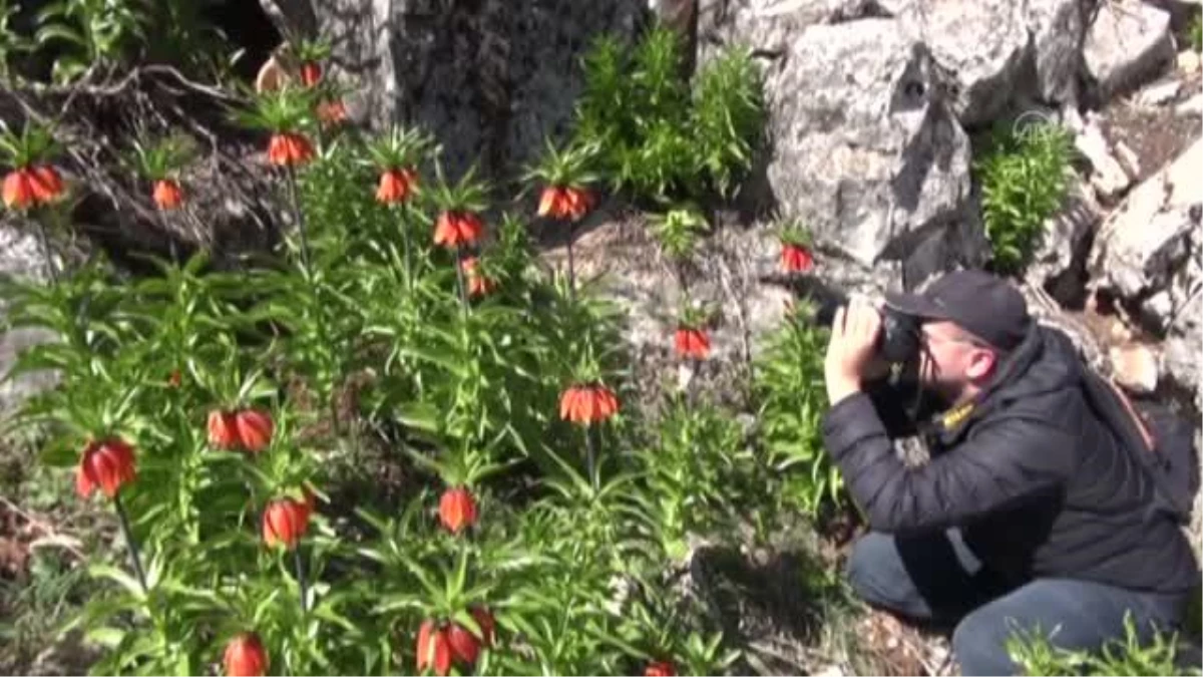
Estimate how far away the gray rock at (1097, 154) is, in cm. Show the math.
Opposite edges: (1067, 107), (1119, 196)
Actual span ~ 41.6 cm
Apparent span = sqrt((1119 - 1067)**2 + (196 - 107)**2) = 103 px
Focal length ~ 1710 px
Distance = focal length * actual span / apparent span = 1710 * 41.6 / 103 = 690.6 cm
